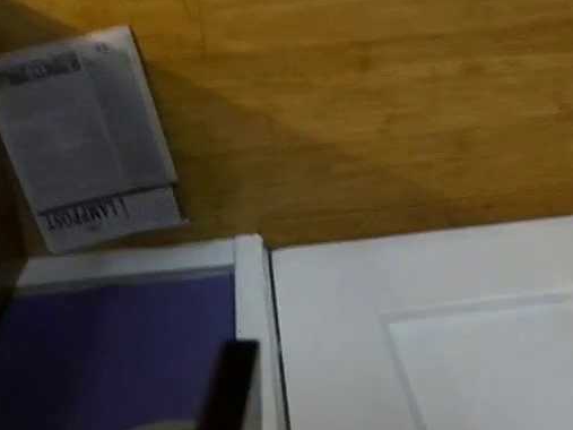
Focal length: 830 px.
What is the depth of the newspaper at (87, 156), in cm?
112.3
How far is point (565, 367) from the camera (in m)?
0.913
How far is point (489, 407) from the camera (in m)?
0.852
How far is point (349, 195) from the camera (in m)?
1.198
